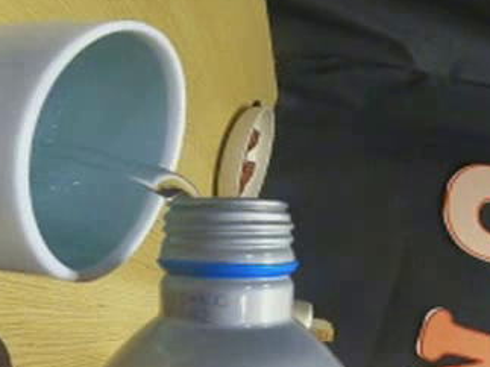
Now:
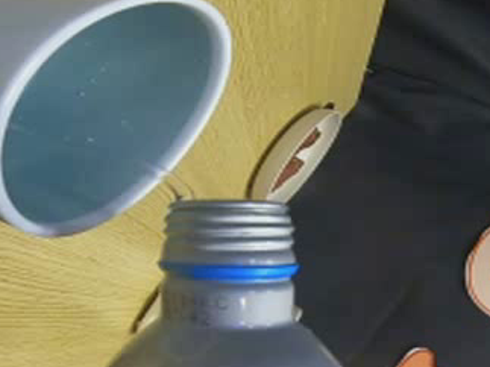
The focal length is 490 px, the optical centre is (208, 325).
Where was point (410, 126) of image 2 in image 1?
[341, 104]
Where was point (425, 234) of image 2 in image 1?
[393, 200]
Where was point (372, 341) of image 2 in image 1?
[387, 314]
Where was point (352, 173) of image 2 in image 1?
[303, 162]
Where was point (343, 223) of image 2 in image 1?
[320, 213]
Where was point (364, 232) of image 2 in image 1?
[337, 216]
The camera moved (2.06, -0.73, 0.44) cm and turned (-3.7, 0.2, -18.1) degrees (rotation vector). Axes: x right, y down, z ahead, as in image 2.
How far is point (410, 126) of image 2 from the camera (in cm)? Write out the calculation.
Same point in image 1: (341, 104)
Lens distortion: too large to triangulate
Estimated depth ≈ 79.5 cm
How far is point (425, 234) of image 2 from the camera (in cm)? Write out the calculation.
Same point in image 1: (393, 200)
Lens distortion: too large to triangulate
Estimated depth ≈ 80.2 cm
